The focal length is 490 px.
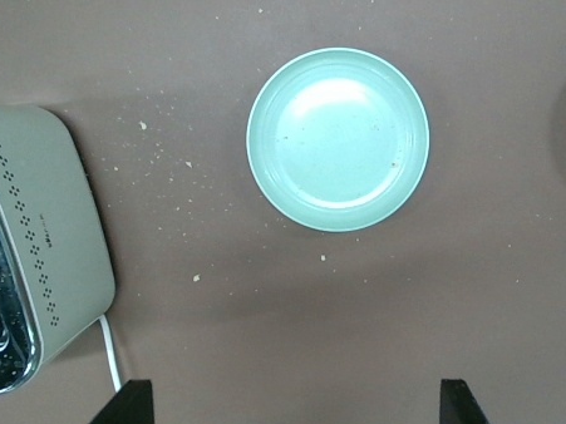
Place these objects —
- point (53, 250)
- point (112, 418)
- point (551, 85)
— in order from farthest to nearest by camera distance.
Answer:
point (551, 85) → point (53, 250) → point (112, 418)

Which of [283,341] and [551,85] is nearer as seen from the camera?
[551,85]

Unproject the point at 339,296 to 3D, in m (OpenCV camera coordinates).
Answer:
(0.068, 0.101, 0.580)

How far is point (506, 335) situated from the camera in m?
0.57

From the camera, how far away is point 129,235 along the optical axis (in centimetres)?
58.2

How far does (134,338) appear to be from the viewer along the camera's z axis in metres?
0.61

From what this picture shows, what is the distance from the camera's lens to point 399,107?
523 mm

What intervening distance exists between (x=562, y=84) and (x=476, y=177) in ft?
0.46

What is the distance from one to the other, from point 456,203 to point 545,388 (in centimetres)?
26.8

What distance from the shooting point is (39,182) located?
1.532 ft

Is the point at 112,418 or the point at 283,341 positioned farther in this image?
the point at 283,341

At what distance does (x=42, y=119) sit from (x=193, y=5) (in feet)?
0.64

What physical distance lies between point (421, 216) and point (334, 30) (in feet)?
0.76

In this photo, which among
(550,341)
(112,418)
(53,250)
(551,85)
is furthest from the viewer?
(550,341)

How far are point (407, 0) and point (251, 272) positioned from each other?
35.3 cm

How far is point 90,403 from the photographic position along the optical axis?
0.63m

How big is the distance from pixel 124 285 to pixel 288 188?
0.745ft

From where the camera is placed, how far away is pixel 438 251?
22.11 inches

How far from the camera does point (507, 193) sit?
542 mm

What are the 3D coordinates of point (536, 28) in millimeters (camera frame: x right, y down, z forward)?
(279, -203, 506)

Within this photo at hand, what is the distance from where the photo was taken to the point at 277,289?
583 millimetres

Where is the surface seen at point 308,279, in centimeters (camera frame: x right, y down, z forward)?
(3.1, 7.9, 57.8)

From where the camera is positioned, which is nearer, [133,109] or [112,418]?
[112,418]
